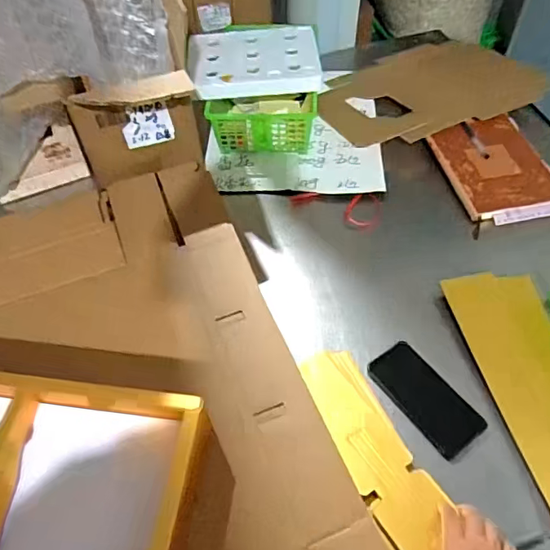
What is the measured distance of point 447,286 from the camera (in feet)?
2.610

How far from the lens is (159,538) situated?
0.437 metres

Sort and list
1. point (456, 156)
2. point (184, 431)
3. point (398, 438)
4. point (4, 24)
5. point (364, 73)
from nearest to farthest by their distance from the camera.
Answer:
point (184, 431), point (398, 438), point (4, 24), point (456, 156), point (364, 73)

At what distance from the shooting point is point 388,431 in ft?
2.107

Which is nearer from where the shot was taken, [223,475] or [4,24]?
[223,475]

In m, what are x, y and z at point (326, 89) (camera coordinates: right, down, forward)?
(0.111, -0.402, 1.078)

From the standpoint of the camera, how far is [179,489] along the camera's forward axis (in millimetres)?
462

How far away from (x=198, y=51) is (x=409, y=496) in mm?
855

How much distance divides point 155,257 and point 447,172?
542 mm

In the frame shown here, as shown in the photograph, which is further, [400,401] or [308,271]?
[308,271]

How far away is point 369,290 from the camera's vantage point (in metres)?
0.813

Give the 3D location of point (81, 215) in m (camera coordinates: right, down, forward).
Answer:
(-0.306, -0.093, 0.786)

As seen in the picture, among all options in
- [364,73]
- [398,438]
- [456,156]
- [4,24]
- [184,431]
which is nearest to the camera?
[184,431]

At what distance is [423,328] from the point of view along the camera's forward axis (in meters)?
0.765

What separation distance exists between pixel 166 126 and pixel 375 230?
395 millimetres

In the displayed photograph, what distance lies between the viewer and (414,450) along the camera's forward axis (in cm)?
63.9

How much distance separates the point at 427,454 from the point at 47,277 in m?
0.623

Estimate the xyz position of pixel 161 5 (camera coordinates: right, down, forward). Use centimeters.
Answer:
(-19.3, -45.7, 84.3)

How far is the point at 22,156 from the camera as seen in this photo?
903 millimetres

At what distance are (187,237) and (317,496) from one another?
1.348 feet

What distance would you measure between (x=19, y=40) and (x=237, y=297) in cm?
53.5

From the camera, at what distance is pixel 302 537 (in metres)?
0.506

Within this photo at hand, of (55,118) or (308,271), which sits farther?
(55,118)
